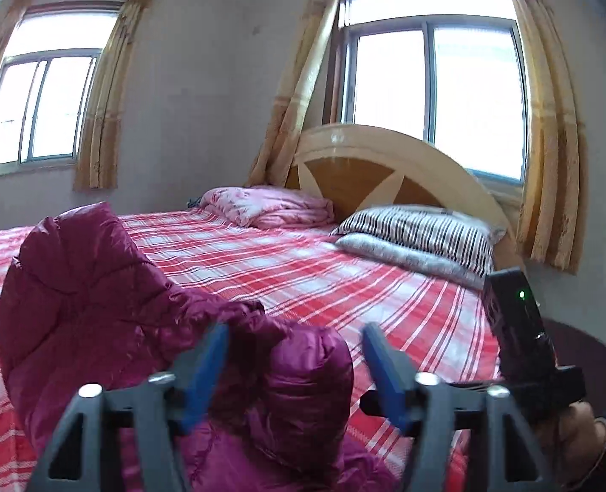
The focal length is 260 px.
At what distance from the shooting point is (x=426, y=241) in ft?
2.529

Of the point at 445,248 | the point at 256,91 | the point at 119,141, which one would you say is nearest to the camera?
the point at 445,248

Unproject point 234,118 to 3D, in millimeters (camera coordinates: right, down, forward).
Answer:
(-600, -1149, 2084)

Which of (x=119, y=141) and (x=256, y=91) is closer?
(x=119, y=141)

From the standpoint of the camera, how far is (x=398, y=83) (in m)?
1.176

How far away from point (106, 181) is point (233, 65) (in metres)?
1.582

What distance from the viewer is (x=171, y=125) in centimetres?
182.9

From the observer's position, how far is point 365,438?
198 millimetres

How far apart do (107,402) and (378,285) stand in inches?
23.79

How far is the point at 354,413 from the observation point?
0.761 ft

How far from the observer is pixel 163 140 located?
5.986 ft

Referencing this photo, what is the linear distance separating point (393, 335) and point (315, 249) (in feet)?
1.575

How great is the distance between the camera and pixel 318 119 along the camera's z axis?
56.56 inches

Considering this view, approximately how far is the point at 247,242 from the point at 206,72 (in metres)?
2.002

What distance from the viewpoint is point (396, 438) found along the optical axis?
0.641 feet

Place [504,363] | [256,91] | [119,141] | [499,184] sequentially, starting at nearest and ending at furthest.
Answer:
[504,363] < [499,184] < [119,141] < [256,91]

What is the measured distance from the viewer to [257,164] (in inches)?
61.97

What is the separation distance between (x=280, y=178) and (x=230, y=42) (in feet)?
5.547

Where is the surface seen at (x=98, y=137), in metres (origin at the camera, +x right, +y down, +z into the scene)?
(-1.461, -0.809, 1.335)

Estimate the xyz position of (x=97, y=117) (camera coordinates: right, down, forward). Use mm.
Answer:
(-1465, -962, 1282)

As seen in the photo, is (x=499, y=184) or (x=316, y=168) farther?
(x=316, y=168)

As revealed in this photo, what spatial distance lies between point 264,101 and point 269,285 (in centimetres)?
177.6

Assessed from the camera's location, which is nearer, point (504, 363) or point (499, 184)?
point (504, 363)
